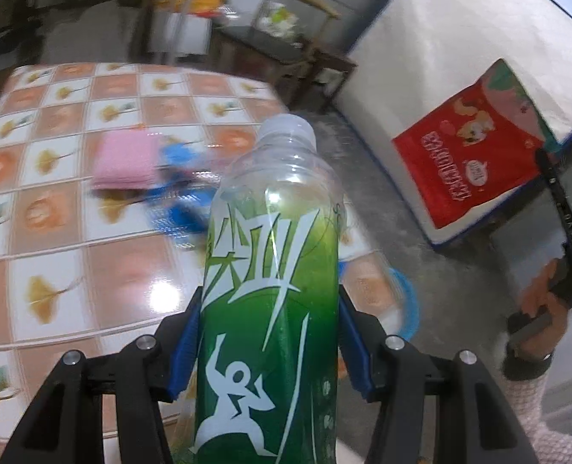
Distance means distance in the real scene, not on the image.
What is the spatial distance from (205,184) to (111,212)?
121 millimetres

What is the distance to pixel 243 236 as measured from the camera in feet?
0.318

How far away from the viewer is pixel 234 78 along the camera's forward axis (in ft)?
1.757

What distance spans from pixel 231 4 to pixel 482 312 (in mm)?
2828

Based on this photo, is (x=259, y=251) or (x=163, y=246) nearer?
(x=259, y=251)

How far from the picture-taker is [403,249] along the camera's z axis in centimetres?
123.5

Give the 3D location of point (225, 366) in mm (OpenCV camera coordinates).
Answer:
(-19, 45, 78)

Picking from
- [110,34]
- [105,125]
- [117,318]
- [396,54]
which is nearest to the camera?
[117,318]

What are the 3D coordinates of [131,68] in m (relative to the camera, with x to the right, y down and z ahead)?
(-0.326, -0.355, 0.414)

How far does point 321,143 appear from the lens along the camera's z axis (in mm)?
1406

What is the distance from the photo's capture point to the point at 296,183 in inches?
4.04

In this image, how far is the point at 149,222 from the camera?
0.277 metres

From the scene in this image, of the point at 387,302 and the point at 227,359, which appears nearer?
the point at 227,359

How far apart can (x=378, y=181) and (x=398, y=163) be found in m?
0.190

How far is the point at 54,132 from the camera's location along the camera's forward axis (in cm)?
26.3

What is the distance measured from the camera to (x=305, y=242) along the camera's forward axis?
9.8 cm

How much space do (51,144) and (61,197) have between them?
0.364 feet

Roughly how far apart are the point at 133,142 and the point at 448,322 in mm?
1471

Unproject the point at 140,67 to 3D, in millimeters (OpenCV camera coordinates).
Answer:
(-312, -363, 427)

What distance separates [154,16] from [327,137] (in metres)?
1.323

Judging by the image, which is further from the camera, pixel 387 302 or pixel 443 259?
pixel 443 259

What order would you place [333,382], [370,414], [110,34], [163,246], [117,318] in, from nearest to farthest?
1. [333,382]
2. [117,318]
3. [163,246]
4. [370,414]
5. [110,34]

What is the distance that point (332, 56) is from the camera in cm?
118.6
